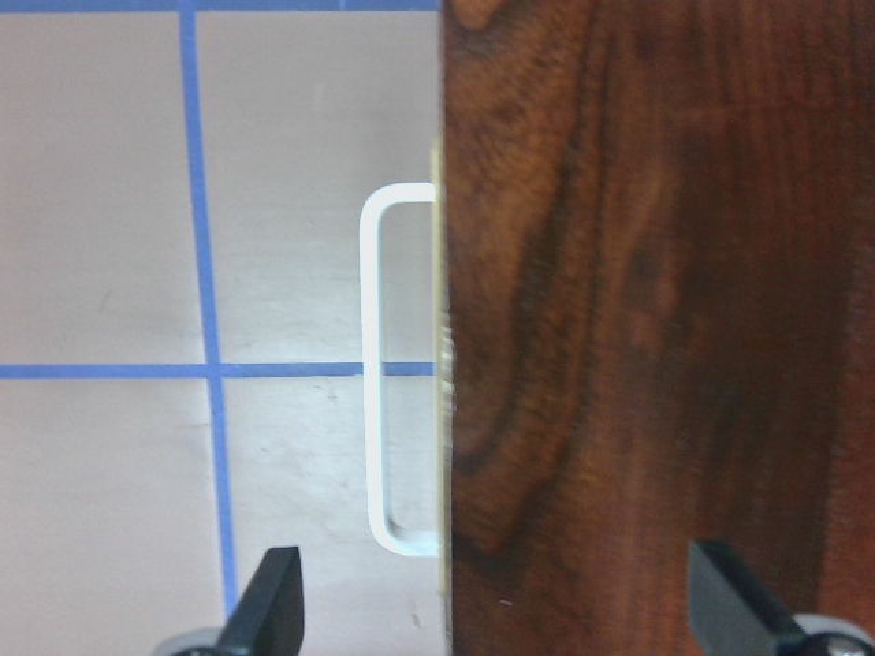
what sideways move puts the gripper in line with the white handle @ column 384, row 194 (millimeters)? Left by 53 mm.
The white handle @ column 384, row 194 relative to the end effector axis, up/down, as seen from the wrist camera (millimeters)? Up by 118 mm.
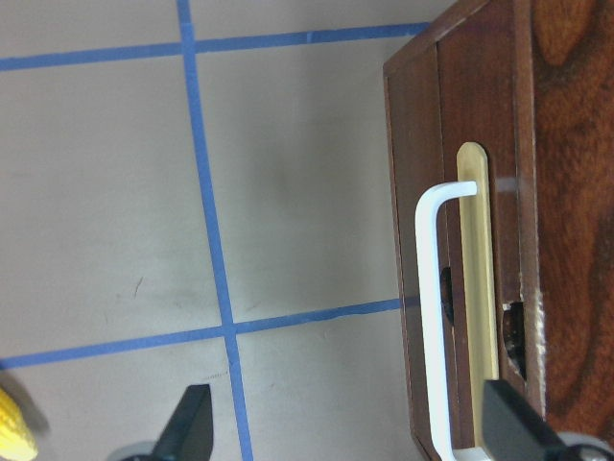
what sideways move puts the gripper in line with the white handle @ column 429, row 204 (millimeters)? Right by 50 mm.
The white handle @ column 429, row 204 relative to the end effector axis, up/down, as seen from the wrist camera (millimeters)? Up by 64 mm.
